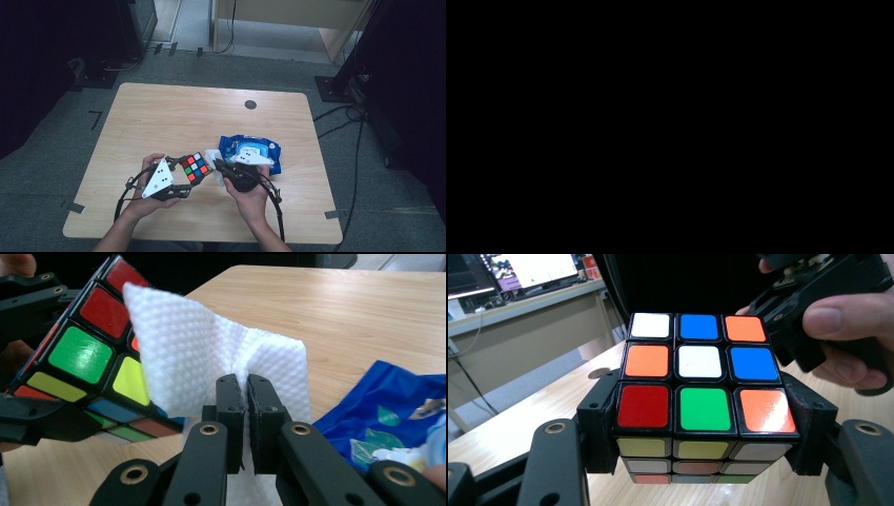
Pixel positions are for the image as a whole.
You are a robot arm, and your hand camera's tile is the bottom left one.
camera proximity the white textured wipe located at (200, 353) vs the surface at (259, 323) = white textured wipe located at (200, 353)
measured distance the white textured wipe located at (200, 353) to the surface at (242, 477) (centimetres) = 6
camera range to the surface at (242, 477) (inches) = 4
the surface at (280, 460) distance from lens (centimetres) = 7
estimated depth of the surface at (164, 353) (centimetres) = 9
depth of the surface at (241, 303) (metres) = 0.44
